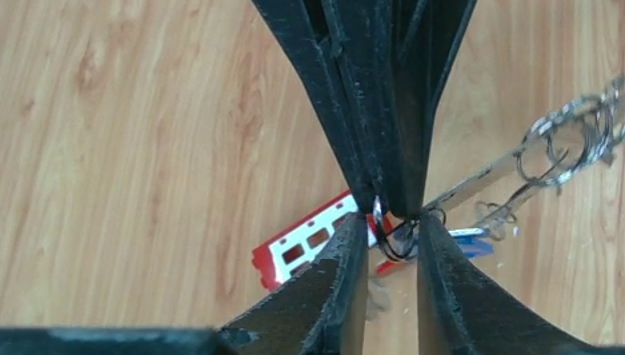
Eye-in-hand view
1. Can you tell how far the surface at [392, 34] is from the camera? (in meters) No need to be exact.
0.12 meters
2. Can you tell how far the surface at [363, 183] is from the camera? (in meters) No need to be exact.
0.13 meters
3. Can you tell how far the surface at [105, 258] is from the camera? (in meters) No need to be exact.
0.53 meters
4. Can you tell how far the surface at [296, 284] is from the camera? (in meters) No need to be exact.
0.10 meters
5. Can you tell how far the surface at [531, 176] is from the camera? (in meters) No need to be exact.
0.39 meters
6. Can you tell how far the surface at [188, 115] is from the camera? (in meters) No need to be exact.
0.53 meters
